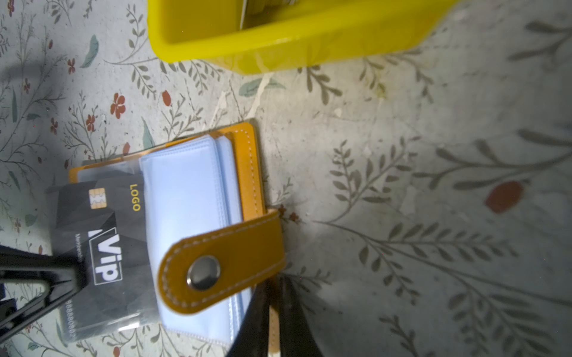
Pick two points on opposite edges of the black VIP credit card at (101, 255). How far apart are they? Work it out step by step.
Physical size: about 8.7 cm
Edges: (93, 181), (111, 332)
Size in the image = sqrt((111 - 93)^2 + (332 - 181)^2) = 152 px
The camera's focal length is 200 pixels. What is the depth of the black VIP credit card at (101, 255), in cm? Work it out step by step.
Depth = focal length * physical size / size in the image = 200 * 8.7 / 152 = 11.4 cm
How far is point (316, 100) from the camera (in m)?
0.086
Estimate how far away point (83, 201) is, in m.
0.120
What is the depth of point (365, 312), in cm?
8.2
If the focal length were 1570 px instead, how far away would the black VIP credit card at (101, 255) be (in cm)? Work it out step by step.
Depth = focal length * physical size / size in the image = 1570 * 8.7 / 152 = 89.9 cm
